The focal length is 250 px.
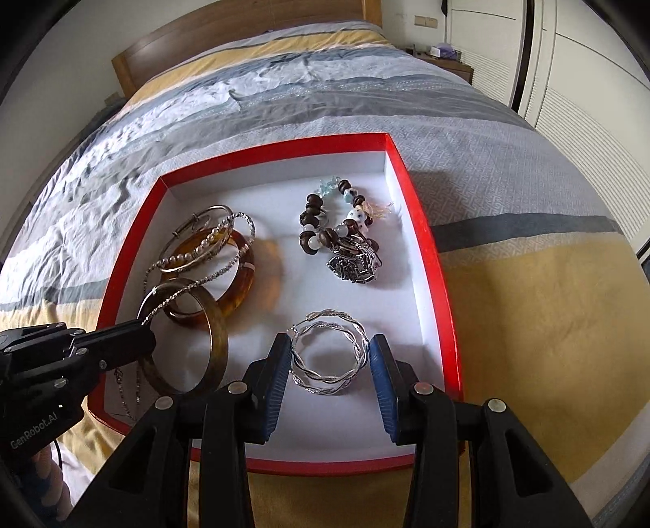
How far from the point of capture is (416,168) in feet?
0.632

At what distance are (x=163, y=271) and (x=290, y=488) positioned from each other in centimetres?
16.1

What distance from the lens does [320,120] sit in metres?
0.250

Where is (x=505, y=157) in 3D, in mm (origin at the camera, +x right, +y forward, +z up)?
(188, 198, 128)

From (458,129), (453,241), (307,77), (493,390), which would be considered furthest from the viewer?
(307,77)

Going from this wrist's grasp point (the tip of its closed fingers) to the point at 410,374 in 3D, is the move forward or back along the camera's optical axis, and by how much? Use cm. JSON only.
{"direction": "back", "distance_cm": 4.0}

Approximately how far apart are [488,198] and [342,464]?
0.205m

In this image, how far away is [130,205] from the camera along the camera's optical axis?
23.0 cm

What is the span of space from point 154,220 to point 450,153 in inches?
10.90

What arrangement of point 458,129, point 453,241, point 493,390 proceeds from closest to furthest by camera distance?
point 493,390 → point 453,241 → point 458,129

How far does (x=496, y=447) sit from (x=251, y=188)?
22.6cm

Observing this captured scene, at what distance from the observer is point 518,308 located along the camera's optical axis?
0.120 m

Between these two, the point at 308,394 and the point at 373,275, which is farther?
the point at 373,275

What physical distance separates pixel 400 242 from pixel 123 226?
29.2 centimetres

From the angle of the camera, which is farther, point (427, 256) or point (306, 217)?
point (306, 217)

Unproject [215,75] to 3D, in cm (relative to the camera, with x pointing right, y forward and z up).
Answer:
(-45.4, 66.8, 79.4)

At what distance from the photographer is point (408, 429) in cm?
6.4

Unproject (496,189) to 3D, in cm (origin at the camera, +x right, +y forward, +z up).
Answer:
(14.2, 17.2, 7.5)

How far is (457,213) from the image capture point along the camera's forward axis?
0.163m

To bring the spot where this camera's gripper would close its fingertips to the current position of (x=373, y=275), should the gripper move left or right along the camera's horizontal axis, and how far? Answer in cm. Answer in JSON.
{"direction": "right", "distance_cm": 2.3}

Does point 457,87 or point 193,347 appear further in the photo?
point 457,87

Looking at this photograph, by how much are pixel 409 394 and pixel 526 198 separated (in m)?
0.206

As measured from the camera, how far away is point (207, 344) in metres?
0.134

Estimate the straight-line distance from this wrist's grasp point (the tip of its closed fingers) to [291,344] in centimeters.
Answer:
2.3

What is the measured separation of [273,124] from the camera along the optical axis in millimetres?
261

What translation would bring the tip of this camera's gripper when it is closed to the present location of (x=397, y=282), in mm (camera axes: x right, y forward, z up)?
(38, 16, 33)

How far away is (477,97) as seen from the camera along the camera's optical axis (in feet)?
1.033
